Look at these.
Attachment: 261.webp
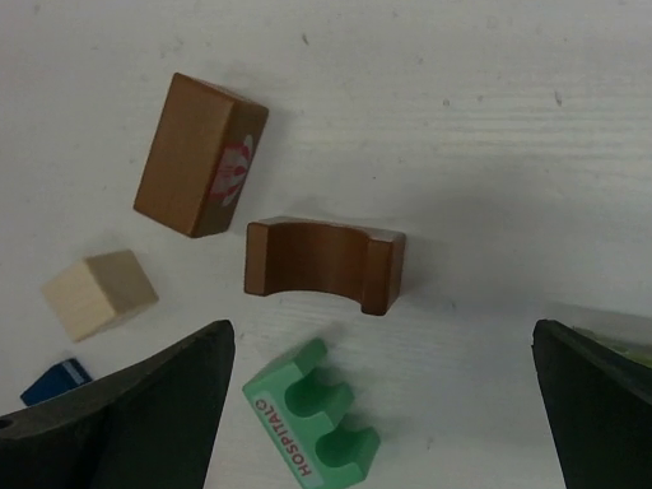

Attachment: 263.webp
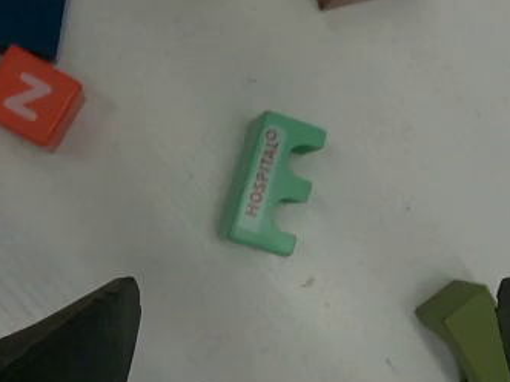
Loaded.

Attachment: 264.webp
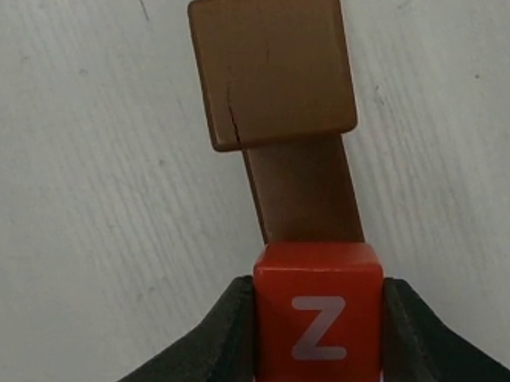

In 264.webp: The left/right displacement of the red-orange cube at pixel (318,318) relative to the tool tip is 0.1 cm left.
